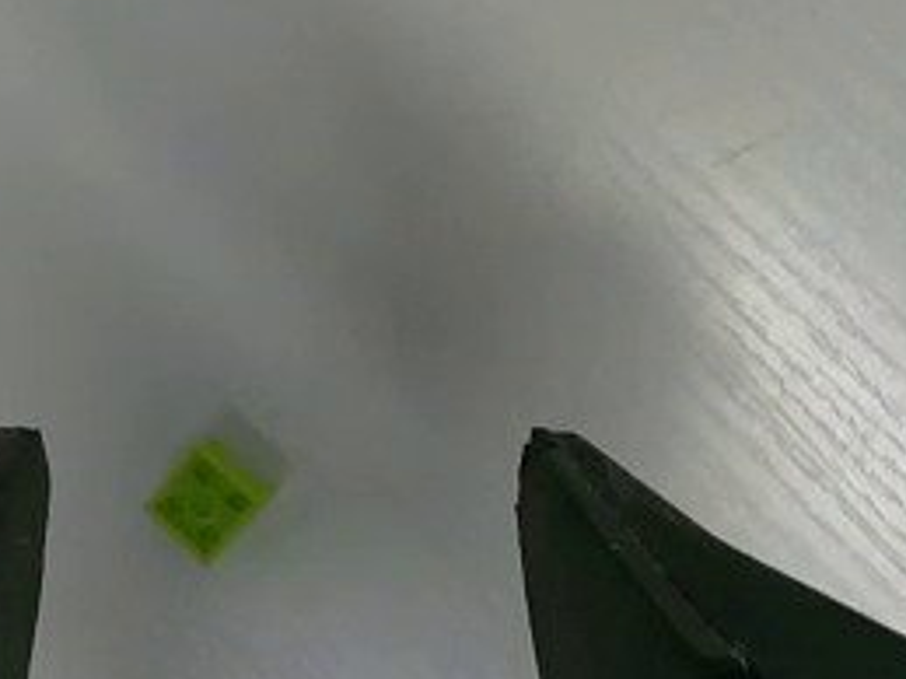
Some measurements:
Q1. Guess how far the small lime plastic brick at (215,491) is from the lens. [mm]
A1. 243 mm

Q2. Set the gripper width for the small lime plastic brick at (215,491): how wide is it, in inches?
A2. 0.6 in

